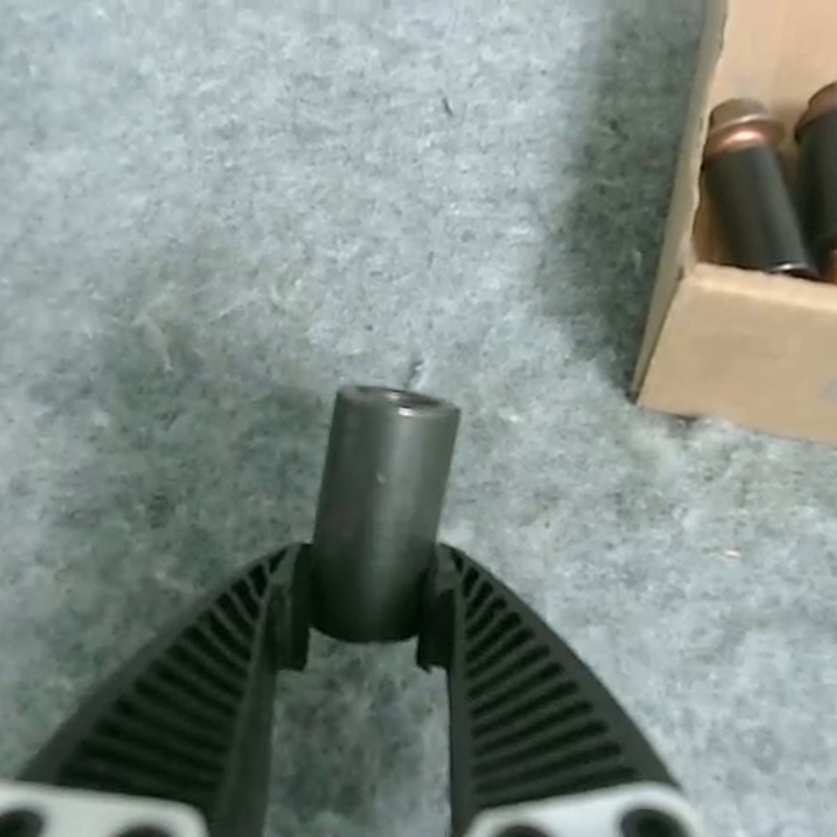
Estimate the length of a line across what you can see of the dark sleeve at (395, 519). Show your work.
Real size ~ 1.9 cm
Edges: (319, 505), (439, 528)
Apparent size = sqrt((439 - 319)**2 + (528 - 505)**2) = 122 px
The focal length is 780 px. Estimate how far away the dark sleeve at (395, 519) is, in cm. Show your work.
Distance = focal length * real size / apparent size = 780 * 1.9 / 122 = 12.1 cm
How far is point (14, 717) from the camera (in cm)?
16.6
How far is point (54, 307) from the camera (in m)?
0.209
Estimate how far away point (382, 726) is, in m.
0.155
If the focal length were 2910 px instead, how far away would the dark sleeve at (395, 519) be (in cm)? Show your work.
Distance = focal length * real size / apparent size = 2910 * 1.9 / 122 = 45.3 cm
